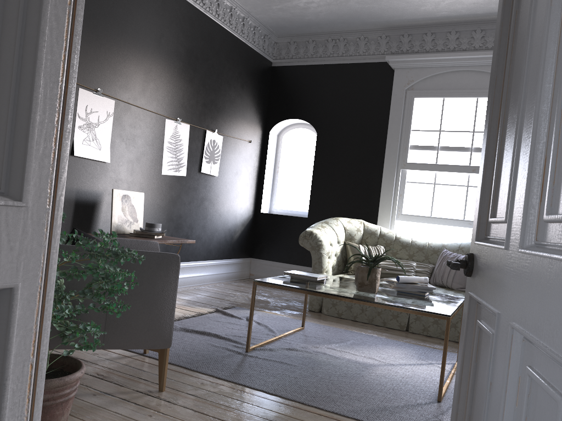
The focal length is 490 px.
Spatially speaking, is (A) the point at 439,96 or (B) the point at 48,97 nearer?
(B) the point at 48,97

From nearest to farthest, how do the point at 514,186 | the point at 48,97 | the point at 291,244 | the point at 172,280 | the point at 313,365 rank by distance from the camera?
the point at 48,97 < the point at 514,186 < the point at 172,280 < the point at 313,365 < the point at 291,244

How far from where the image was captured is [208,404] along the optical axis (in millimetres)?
2677

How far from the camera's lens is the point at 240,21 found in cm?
684

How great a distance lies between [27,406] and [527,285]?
1.08m

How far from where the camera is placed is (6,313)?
971 millimetres

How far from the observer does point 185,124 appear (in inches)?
239

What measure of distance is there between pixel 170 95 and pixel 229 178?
1687 mm

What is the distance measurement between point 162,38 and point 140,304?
3887 mm

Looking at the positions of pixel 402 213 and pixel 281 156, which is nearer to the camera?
pixel 402 213

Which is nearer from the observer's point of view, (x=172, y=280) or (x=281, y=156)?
(x=172, y=280)

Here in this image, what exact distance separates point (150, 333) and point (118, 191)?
8.07 ft

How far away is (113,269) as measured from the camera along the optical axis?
213 centimetres

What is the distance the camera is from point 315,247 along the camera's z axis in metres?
5.66

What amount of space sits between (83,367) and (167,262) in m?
0.78

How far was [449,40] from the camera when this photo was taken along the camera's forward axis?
6.65 metres

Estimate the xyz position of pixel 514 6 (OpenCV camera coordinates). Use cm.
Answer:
(70, -64, 145)

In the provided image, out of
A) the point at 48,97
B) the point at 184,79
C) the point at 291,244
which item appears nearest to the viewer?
the point at 48,97

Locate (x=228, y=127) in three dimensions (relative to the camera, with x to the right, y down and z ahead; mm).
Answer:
(-755, -1317, 6941)

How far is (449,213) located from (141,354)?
15.3 ft

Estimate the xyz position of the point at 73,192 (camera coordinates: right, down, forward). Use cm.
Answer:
(-199, -27, 468)

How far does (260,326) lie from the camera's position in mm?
4621

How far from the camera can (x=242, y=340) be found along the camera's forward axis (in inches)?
160
